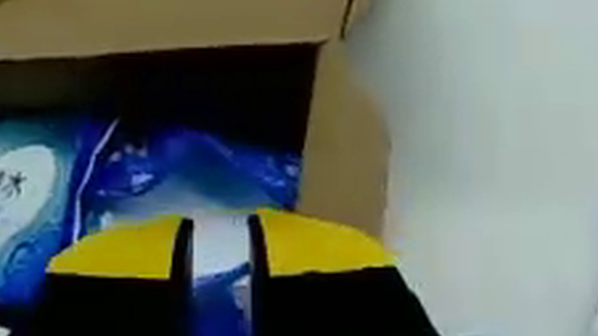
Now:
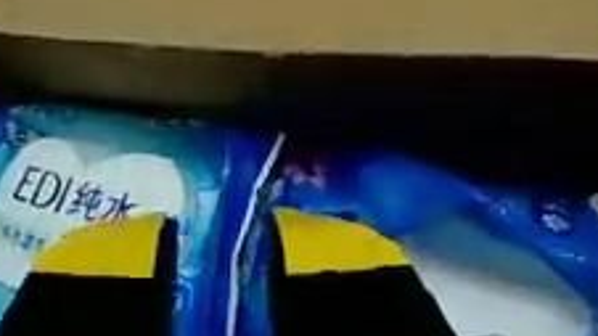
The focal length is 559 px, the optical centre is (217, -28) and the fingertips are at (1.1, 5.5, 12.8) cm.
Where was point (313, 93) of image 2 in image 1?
[133, 85]
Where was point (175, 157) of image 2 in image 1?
[52, 145]
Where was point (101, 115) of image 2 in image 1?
[7, 122]
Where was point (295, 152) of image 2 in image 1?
[130, 133]
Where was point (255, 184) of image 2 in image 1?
[92, 155]
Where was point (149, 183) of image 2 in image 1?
[34, 165]
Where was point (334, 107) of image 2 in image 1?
[139, 96]
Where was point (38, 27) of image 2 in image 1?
out of view
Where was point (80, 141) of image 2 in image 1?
out of view
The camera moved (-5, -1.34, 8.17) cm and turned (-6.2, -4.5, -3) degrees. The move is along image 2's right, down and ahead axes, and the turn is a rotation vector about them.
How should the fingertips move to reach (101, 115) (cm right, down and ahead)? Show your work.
In image 1: (7, 122)
Lens distortion: too large to triangulate
Depth ≈ 22.7 cm
Right of the camera ≈ -4.9 cm
Down from the camera ≈ 6.0 cm
From the fingertips = (right, down, depth) − fingertips = (-4.9, 6.0, 22.7) − (1.1, 5.5, 12.8) = (-6.0, 0.5, 9.9) cm
Would the fingertips close on that exact spot? no
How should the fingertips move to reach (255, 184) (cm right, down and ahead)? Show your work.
In image 1: (92, 155)
Lens distortion: too large to triangulate
Depth ≈ 16.4 cm
Right of the camera ≈ 1.2 cm
Down from the camera ≈ 6.6 cm
From the fingertips = (right, down, depth) − fingertips = (1.2, 6.6, 16.4) − (1.1, 5.5, 12.8) = (0.1, 1.1, 3.6) cm
Would the fingertips close on that exact spot? no
